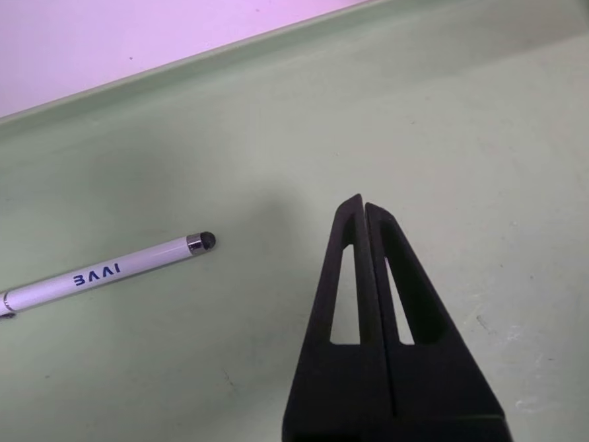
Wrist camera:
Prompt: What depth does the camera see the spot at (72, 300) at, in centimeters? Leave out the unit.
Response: 19.9

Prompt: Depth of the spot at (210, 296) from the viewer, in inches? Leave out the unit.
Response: 7.6

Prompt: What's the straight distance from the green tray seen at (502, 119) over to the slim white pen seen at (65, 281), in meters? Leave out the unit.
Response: 0.211

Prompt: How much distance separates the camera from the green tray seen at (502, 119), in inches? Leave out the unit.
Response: 7.6

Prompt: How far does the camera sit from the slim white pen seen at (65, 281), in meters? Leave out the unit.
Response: 0.194

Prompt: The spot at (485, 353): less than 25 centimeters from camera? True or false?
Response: true

